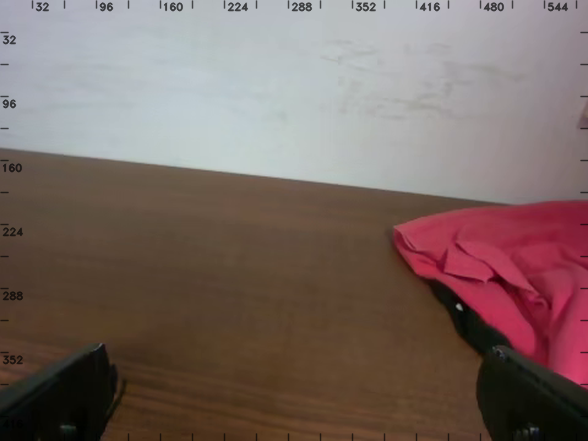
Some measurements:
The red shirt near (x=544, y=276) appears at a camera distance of 15 inches.
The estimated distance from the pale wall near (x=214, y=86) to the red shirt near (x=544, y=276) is 19 inches.
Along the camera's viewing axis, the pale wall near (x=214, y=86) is 23 inches out.
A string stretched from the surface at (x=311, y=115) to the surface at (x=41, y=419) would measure 22 inches.
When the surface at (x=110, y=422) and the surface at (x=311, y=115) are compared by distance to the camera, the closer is the surface at (x=110, y=422).
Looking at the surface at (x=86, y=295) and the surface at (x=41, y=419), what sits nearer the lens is the surface at (x=41, y=419).
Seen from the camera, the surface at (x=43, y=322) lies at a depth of 13 inches.
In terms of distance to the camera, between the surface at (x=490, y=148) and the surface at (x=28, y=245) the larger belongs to the surface at (x=490, y=148).
